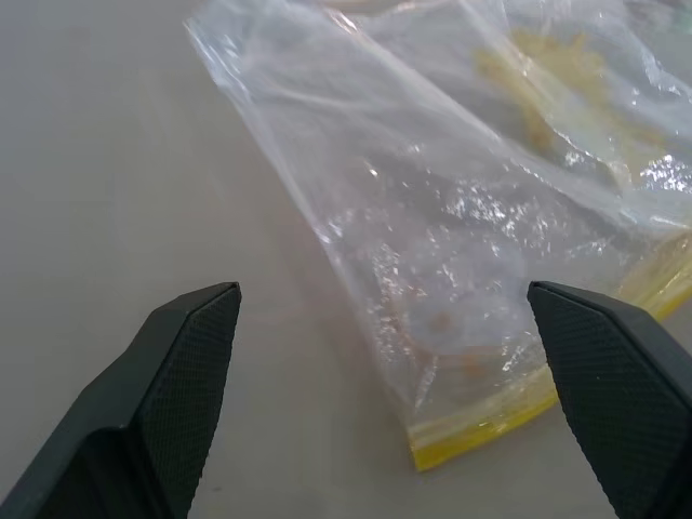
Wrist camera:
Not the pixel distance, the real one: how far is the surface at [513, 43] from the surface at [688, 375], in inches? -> 7.8 inches
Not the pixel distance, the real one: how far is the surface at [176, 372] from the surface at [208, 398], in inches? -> 0.6 inches
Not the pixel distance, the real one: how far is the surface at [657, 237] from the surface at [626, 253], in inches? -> 0.8 inches
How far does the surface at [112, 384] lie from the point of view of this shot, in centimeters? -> 6.2 centimeters
